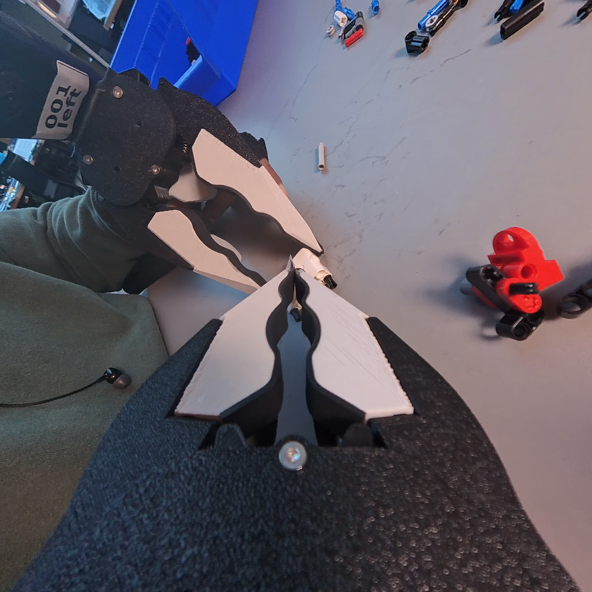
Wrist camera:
1. How far from the camera would you say the point at 488,200 is?
(A) 26 centimetres (B) 12 centimetres
B
2. Of the bench at 448,160 and the point at 152,30, which lies nearer to the camera?
(A) the bench at 448,160 (B) the point at 152,30
A
3. Measure how far the bench at 448,160 and the point at 488,200 are from each other.
(A) 2 centimetres (B) 3 centimetres
B
4. Along the viewing direction, how far away is the point at 78,228?
(A) 16 centimetres (B) 28 centimetres
B
5. Okay, how far behind the point at 569,334 does the point at 511,14 sit?
(A) 4 centimetres (B) 1 centimetre (C) 2 centimetres (D) 9 centimetres
A
